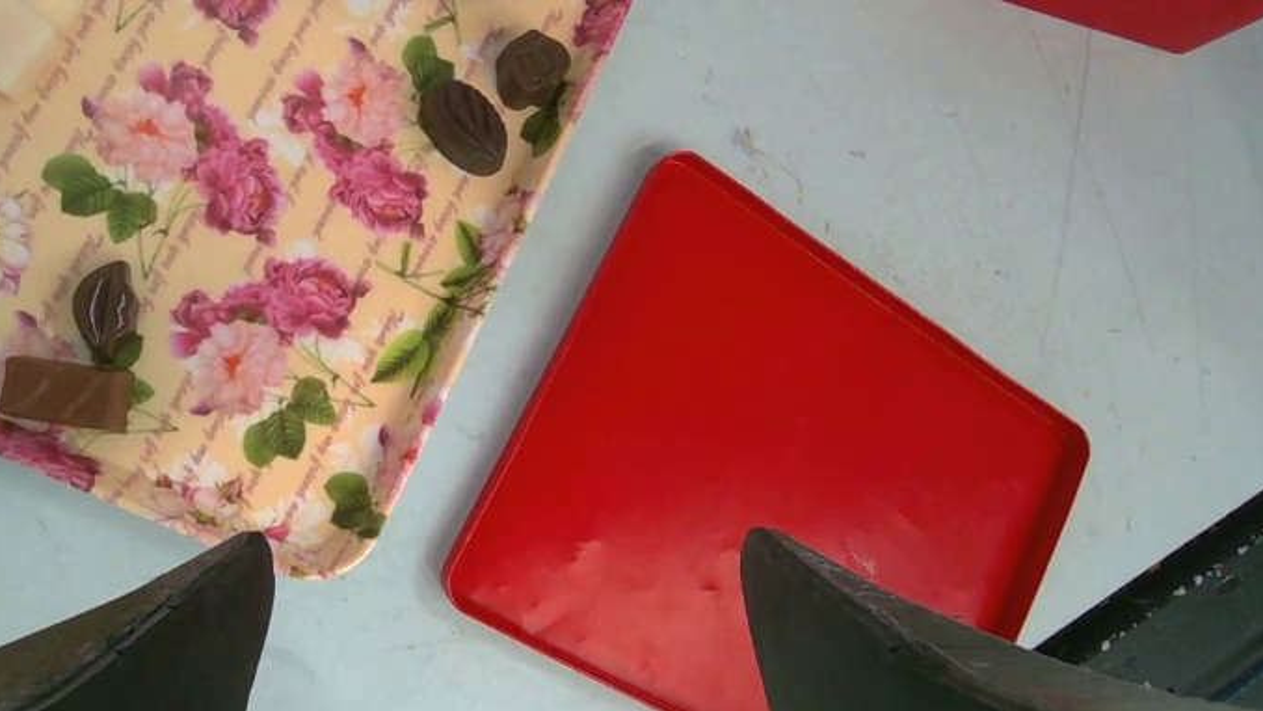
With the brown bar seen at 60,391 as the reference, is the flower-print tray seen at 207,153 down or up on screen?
up
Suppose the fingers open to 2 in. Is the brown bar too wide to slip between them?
no
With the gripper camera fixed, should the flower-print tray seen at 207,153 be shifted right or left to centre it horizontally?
right
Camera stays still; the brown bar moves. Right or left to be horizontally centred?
right
